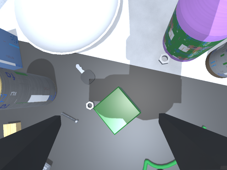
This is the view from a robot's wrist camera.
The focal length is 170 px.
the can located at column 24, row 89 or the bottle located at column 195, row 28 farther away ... The can.
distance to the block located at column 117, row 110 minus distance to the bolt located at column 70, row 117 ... -2.2 in.
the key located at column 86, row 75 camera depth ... 12.0 in.
